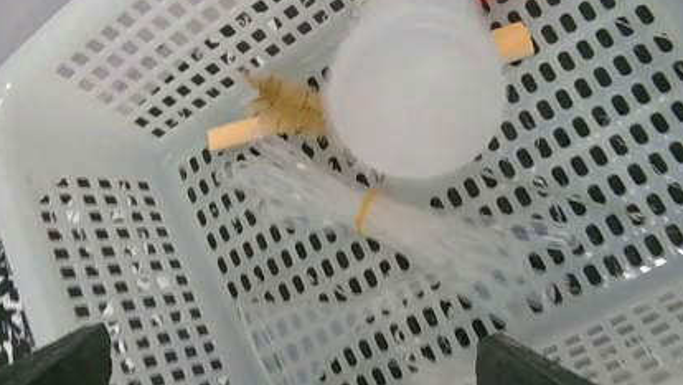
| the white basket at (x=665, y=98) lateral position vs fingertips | Right by 16.5cm. |
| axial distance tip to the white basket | 15.9cm. |
